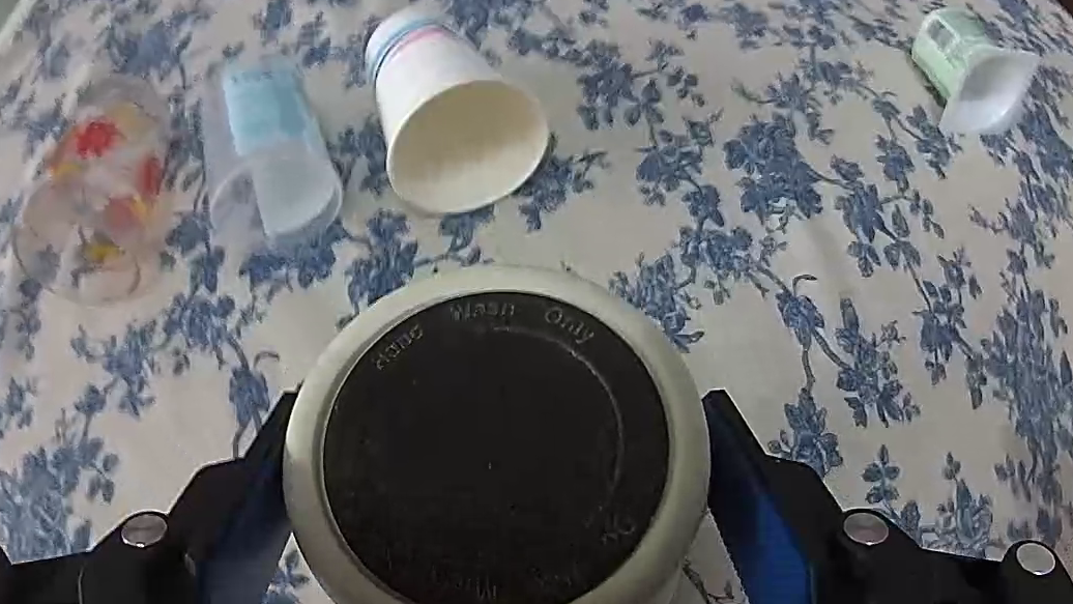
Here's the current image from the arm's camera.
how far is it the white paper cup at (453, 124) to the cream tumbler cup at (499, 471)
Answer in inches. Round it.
Approx. 7in.
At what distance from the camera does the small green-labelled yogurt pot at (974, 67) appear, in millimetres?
Approx. 278mm.
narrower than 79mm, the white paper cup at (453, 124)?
Yes.
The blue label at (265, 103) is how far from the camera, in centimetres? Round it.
Approx. 26cm.
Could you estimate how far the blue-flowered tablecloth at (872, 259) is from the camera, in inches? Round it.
Approx. 10in.
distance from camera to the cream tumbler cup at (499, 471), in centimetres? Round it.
Approx. 9cm.
